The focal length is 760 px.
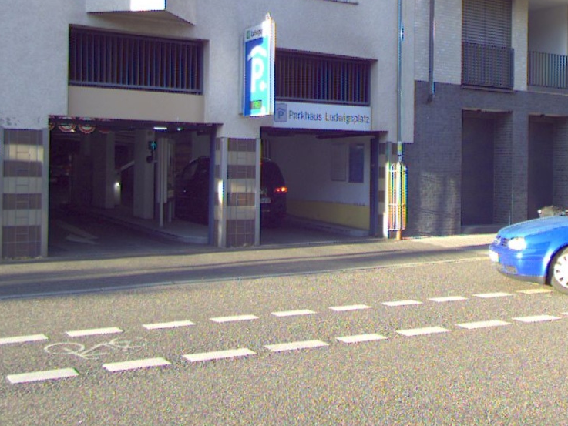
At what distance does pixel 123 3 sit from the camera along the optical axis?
41.4 ft

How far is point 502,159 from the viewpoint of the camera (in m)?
18.6

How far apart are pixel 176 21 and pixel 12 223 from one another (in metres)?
4.41

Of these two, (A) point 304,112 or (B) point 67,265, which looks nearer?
(B) point 67,265

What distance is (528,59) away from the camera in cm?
2060

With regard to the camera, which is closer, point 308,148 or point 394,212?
point 394,212

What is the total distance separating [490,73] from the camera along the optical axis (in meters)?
18.1

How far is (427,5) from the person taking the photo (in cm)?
1662

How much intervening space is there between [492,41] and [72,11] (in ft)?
33.4

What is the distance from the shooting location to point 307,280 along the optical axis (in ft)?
33.9

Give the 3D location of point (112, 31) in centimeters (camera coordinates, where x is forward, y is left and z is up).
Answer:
(1335, 301, 308)

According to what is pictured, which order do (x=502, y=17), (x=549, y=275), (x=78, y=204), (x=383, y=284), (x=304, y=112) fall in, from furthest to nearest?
(x=78, y=204), (x=502, y=17), (x=304, y=112), (x=549, y=275), (x=383, y=284)

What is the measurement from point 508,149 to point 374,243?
18.5 feet

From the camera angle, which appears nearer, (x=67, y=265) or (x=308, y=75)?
(x=67, y=265)

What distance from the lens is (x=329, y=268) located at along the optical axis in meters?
11.5

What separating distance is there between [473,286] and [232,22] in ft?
23.6

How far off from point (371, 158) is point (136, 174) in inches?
233

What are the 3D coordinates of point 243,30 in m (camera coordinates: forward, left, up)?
(14.07, 0.76, 3.28)

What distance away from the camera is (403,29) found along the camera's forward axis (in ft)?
54.1

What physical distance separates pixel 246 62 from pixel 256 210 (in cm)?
449

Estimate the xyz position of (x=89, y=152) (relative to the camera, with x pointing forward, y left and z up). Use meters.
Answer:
(21.97, 5.55, 1.70)

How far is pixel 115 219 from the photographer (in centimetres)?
1777

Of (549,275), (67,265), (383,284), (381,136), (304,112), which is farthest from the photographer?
(381,136)
